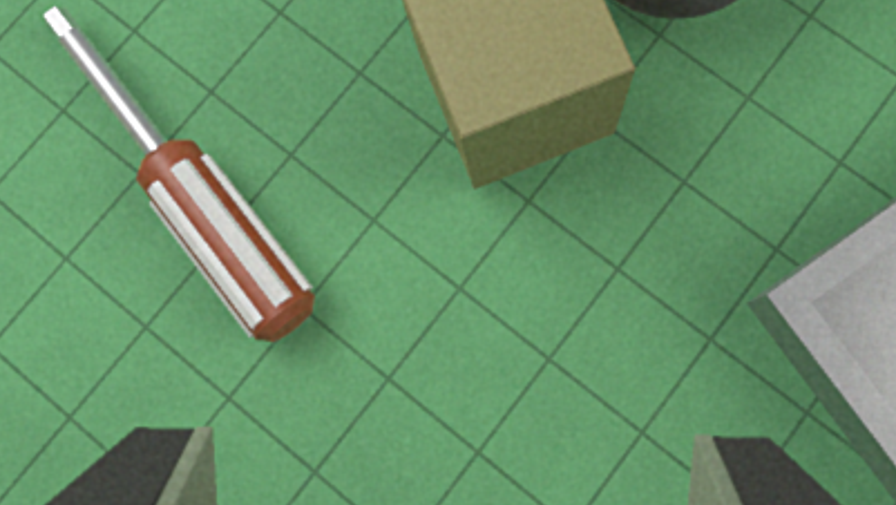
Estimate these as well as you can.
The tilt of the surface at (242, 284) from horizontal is 8 degrees.
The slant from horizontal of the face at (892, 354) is 0 degrees.
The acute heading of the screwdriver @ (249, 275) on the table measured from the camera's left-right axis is 51 degrees.
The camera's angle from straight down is 9 degrees.
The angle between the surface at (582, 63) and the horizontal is 0 degrees.
